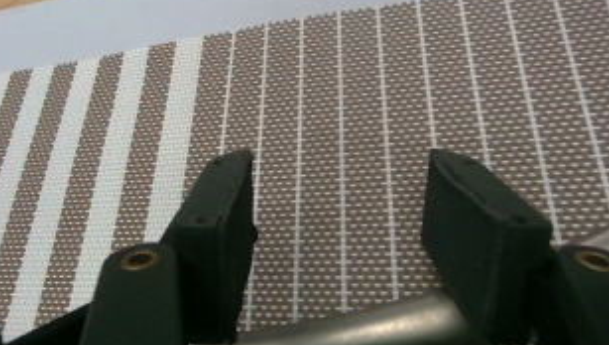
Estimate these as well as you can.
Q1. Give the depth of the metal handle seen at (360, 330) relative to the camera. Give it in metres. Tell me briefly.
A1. Somewhere near 0.102m.

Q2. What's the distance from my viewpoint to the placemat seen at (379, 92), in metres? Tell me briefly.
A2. About 0.129m from the camera.

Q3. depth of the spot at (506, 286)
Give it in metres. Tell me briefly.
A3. Looks like 0.069m.

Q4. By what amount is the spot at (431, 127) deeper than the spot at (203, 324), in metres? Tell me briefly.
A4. 0.044m farther.

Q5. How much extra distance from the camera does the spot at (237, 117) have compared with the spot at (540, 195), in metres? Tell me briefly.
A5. Roughly 0.033m.

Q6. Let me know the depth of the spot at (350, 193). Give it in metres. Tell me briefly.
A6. Looks like 0.120m.

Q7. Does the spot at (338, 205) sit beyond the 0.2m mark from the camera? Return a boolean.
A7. False

